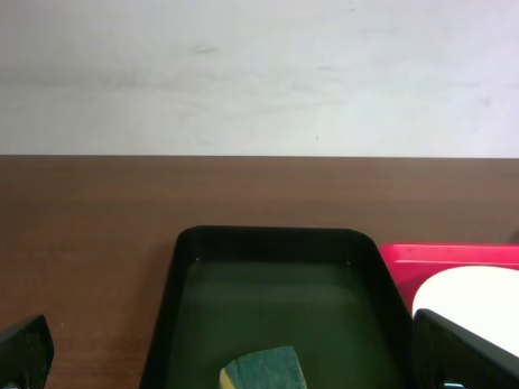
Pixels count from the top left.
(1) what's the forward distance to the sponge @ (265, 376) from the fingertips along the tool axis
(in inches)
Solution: 3.5
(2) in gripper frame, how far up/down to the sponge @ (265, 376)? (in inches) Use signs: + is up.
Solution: -5.1
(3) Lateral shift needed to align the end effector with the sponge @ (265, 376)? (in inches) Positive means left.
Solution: -0.8
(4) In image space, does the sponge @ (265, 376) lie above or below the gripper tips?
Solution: below
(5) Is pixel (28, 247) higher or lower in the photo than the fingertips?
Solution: higher
